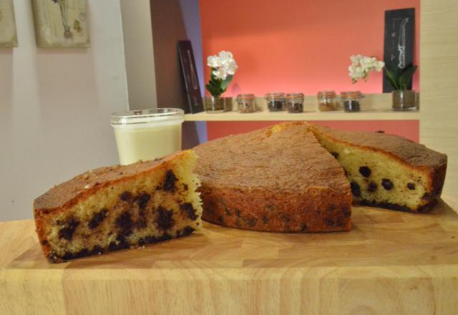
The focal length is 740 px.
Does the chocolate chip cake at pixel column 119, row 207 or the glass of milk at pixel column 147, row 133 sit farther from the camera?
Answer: That would be the glass of milk.
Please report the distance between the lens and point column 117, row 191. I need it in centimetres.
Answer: About 53.6 centimetres from the camera.
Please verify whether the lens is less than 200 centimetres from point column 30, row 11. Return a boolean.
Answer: True
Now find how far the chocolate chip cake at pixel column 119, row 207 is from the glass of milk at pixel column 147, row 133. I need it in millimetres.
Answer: It comes to 186 millimetres.
